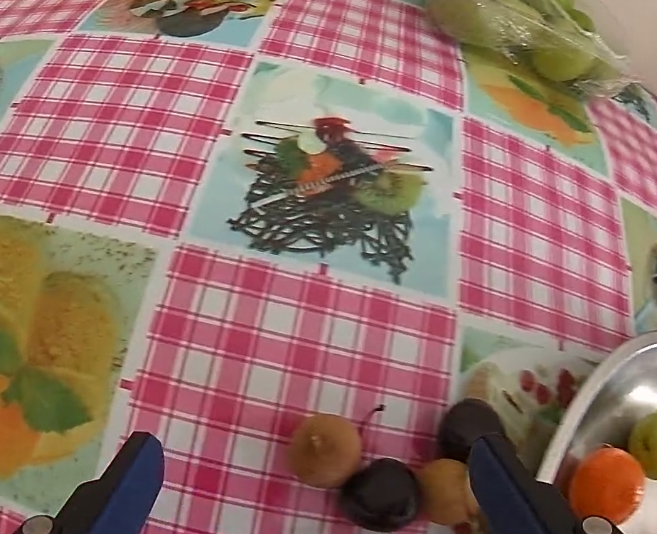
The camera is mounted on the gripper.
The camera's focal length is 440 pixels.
Input: is the point at (579, 92) behind the point at (553, 207) depth-wise
Output: Yes.
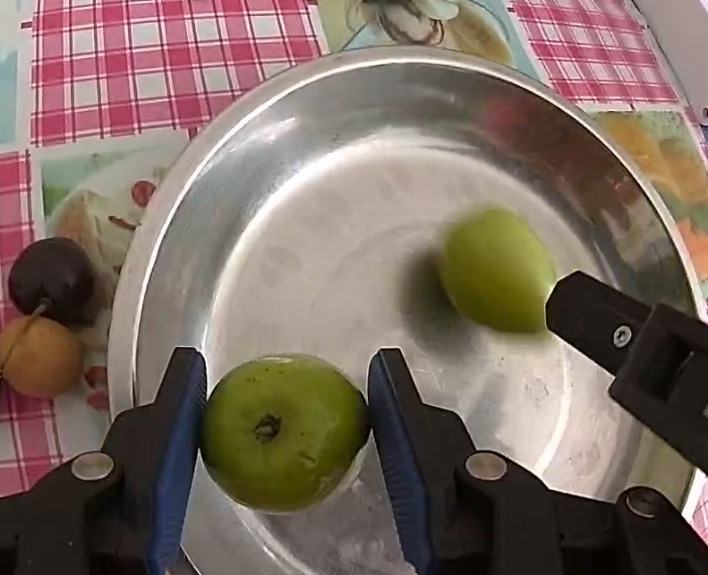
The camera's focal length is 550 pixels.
Input: is the point at (90, 110) behind the point at (111, 360) depth-wise
Output: Yes.
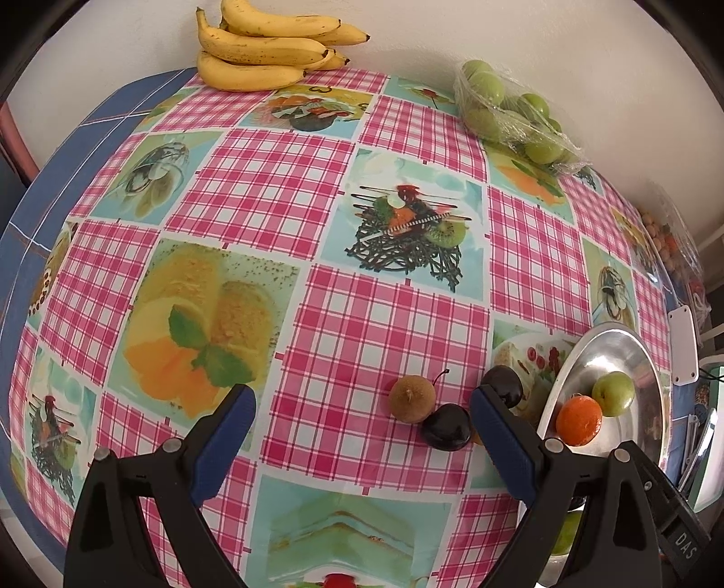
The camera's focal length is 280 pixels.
Input: is the point at (452, 497) behind the point at (439, 283) depth-wise
Output: No.
